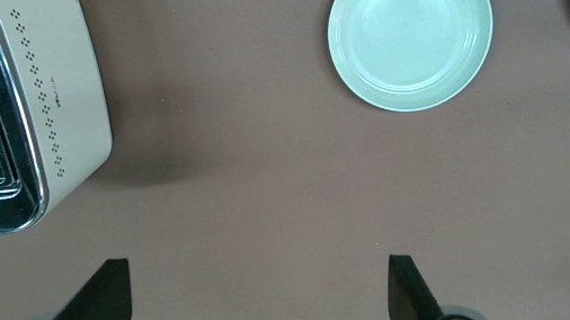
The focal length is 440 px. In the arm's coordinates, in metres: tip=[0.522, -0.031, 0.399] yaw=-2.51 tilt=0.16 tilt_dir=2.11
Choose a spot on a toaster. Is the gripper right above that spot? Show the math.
Toaster: at (14, 88)
Going straight down, the gripper lands at: (286, 70)
Gap right in the image ≈ -0.237 m
Gap up in the image ≈ 0.022 m (measured in the arm's xy plane; from this camera angle, the point appears below the landing spot)
Image right, in the arm's axes = (cos(yaw), sin(yaw)) = (cos(-2.51), sin(-2.51)) = (-0.807, -0.590)
Image up, in the arm's axes = (-sin(yaw), cos(yaw)) = (0.590, -0.807)
Move = gap right · image right + gap up · image up = -0.237 · (-0.807, -0.590) + 0.022 · (0.590, -0.807) = (0.204, 0.122) m
Goal = tip + move = (0.522, -0.031) + (0.204, 0.122) = (0.726, 0.091) m
Distance to move = √(0.204² + 0.122²) = 0.238 m
Lined up (within 0.02 m)? 0.238 ≥ 0.02, so no
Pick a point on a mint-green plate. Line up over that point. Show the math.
Mint-green plate: at (410, 20)
Going straight down, the gripper lands at: (286, 70)
Gap right in the image ≈ 0.155 m
Gap up in the image ≈ 0.061 m
Image right, in the arm's axes = (cos(yaw), sin(yaw)) = (cos(-2.51), sin(-2.51)) = (-0.807, -0.590)
Image up, in the arm's axes = (-sin(yaw), cos(yaw)) = (0.590, -0.807)
Move = gap right · image right + gap up · image up = 0.155 · (-0.807, -0.590) + 0.061 · (0.590, -0.807) = (-0.089, -0.141) m
Goal = tip + move = (0.522, -0.031) + (-0.089, -0.141) = (0.433, -0.172) m
Distance to move = √((-0.089)² + (-0.141)²) = 0.167 m
Lined up before moving (within 0.02 m)? 0.167 ≥ 0.02, so no
